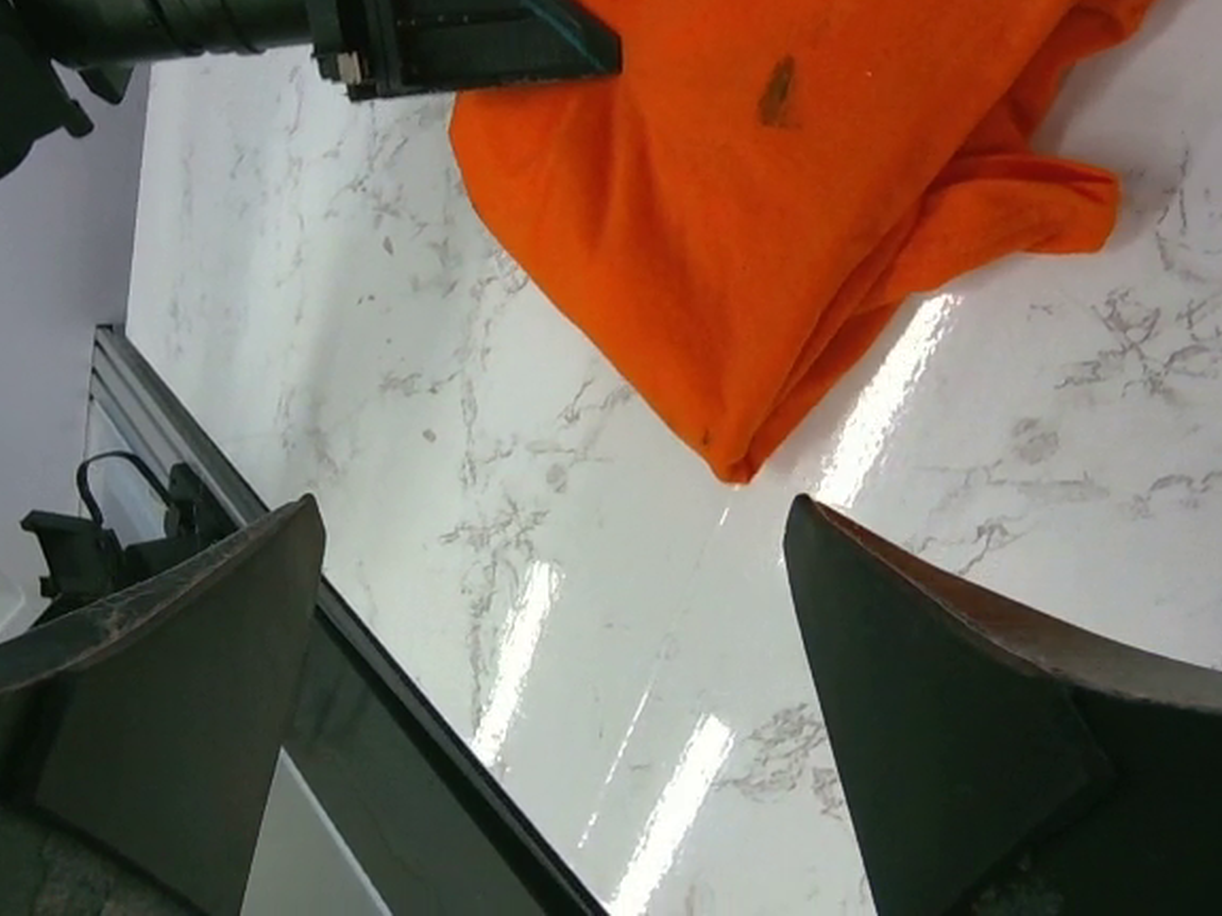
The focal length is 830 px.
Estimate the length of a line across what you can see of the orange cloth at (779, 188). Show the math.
Real span ≈ 21.6 cm
Edges: (468, 188), (1116, 188)
Span in the image = 1116 - 468 = 648 px
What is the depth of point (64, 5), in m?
0.276
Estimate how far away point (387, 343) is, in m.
0.454
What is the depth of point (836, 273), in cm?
23.9
